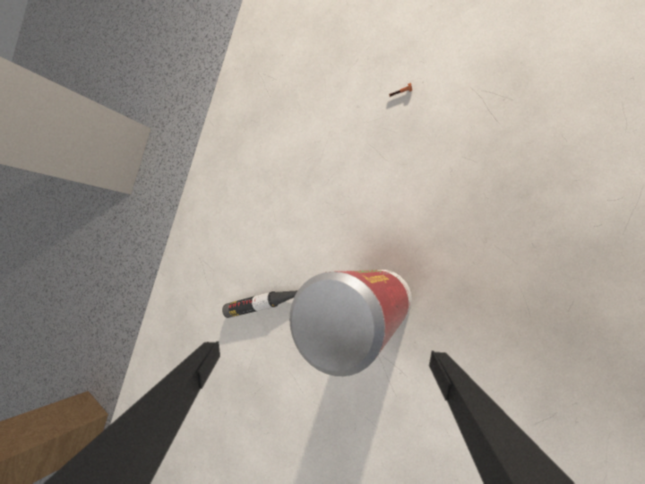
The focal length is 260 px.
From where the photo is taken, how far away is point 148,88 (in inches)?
68.21

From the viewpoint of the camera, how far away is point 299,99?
0.316 m

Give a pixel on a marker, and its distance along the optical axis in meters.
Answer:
(256, 303), 0.294 meters

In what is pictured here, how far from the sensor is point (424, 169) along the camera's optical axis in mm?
250

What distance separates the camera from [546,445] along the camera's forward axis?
0.197m

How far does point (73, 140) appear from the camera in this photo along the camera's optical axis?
1.381 m

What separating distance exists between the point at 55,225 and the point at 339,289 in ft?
9.509

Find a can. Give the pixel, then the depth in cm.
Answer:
(348, 318), 13.0 cm

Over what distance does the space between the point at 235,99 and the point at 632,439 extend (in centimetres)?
49.9

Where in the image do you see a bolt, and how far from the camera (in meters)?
[402,90], 0.260 meters

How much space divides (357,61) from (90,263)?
2.283 metres

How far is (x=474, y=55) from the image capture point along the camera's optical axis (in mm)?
241

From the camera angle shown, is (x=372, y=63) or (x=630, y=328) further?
(x=372, y=63)

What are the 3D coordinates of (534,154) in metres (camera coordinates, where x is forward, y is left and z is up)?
(0.215, -0.173, 0.071)

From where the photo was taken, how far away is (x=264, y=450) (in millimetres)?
294

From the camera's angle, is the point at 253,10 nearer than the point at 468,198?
No

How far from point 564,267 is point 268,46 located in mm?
402

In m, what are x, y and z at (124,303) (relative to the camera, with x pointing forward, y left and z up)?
(1.635, 1.224, -0.380)

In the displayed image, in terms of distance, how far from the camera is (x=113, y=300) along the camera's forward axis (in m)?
1.687
